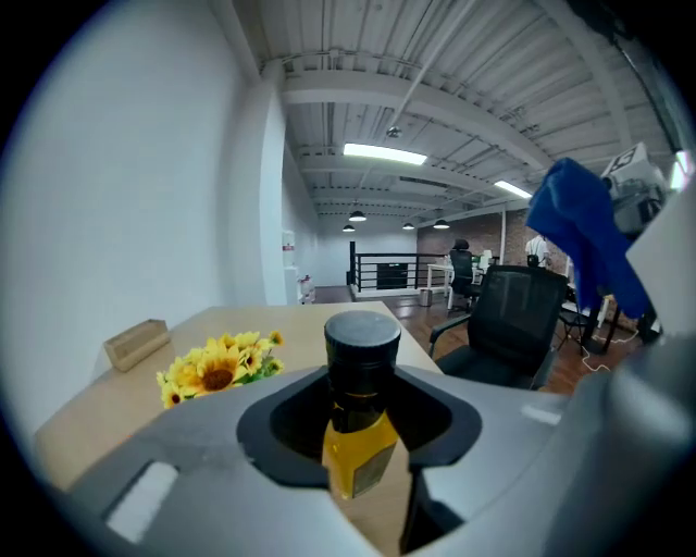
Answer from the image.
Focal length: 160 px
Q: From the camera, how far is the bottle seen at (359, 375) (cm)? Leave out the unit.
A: 7.7
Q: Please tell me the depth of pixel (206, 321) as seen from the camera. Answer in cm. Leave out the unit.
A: 59.3
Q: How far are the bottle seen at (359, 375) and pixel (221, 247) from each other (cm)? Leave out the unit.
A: 121.3
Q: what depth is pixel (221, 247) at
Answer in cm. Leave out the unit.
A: 89.7
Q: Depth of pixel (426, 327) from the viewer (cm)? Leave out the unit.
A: 214.6
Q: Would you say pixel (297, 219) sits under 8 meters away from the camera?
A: yes
